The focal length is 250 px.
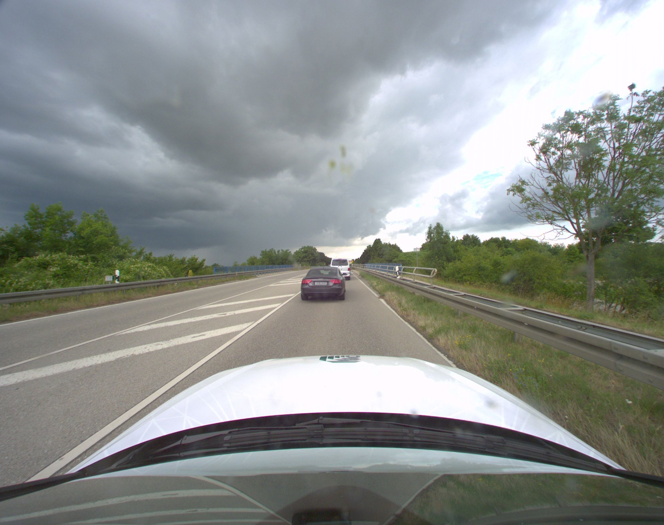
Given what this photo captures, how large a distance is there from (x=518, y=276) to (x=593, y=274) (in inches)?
206

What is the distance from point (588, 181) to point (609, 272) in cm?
291

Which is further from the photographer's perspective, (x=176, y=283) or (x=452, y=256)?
(x=452, y=256)

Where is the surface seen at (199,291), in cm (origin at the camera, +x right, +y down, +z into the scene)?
(-788, 175, 1426)

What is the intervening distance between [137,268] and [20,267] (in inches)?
188

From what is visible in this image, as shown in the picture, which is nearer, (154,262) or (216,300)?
(216,300)

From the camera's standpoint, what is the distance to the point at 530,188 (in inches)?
316

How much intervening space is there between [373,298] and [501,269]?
22.5 feet

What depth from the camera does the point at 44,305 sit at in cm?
826

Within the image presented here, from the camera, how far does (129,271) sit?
1451 cm

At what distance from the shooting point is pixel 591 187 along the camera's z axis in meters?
6.73

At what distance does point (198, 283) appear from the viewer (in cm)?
1750

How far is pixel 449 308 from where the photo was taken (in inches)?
257

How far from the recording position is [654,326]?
5313 mm

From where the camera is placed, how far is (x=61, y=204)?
14.7m

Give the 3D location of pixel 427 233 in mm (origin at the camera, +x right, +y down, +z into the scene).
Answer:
(8173, -2409, 22309)

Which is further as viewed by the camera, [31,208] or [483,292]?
[31,208]

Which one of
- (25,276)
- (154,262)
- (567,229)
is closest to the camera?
(567,229)

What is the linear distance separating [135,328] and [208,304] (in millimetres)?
3603

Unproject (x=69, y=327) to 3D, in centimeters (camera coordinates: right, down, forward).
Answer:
(-660, 163, 614)

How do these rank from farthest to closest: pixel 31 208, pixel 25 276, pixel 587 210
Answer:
pixel 31 208 → pixel 25 276 → pixel 587 210

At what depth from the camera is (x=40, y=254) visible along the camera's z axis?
42.7 feet

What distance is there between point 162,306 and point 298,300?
498 centimetres
